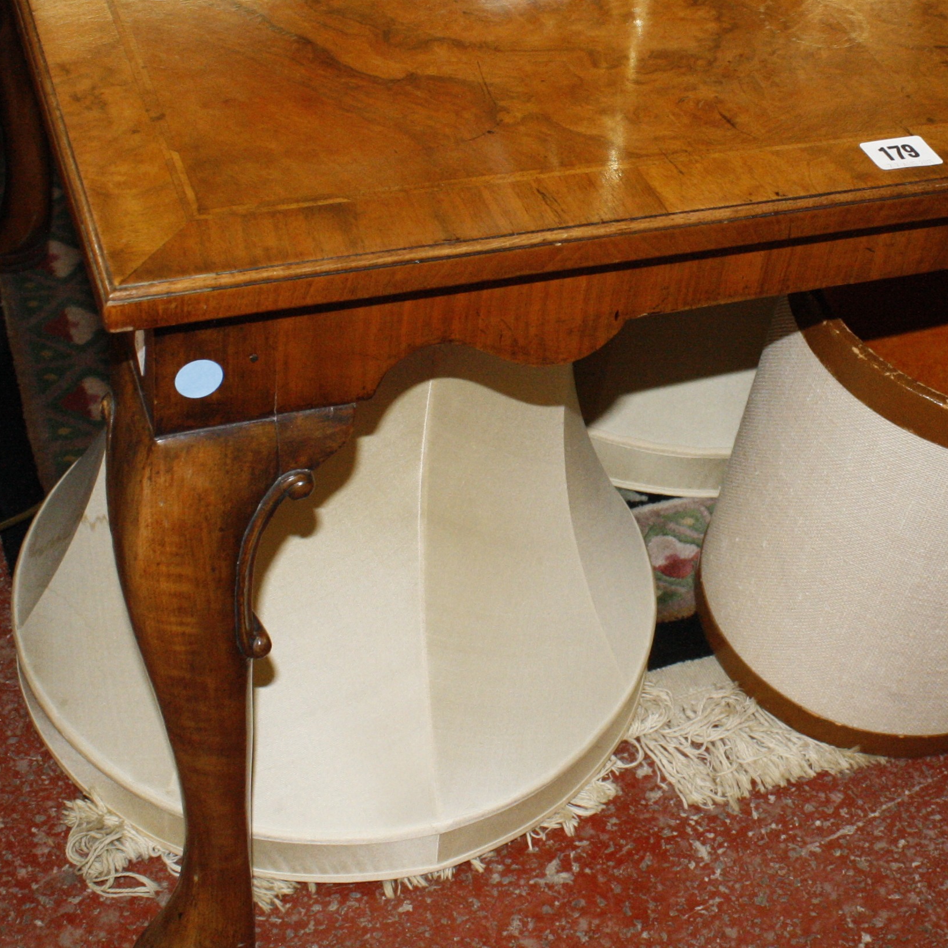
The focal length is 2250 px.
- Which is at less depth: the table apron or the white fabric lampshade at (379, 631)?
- The table apron.
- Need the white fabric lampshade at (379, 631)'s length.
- 39.5 cm.
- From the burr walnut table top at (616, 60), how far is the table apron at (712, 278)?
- 13.1 cm.
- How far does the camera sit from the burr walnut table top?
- 117.8 cm.
